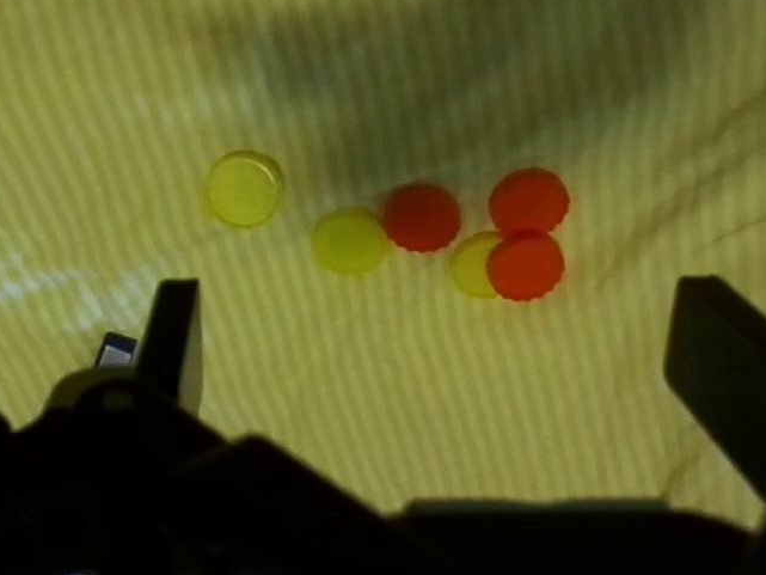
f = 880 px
gripper aperture needed for the yellow disc near (243, 173)? (in meters) Answer in a sentence.
=> A gripper closing on the yellow disc near (243, 173) needs an opening of about 0.031m.
Do you know how wide the red disc near (423, 219) is? (in meters) Answer in a sentence.
=> The real width of the red disc near (423, 219) is roughly 0.032m.
Planning a pinch grasp on the orange circle near (525, 267): how wide is it? (in meters) Answer in a sentence.
=> To fit around the orange circle near (525, 267), the fingers should spread 0.032m.
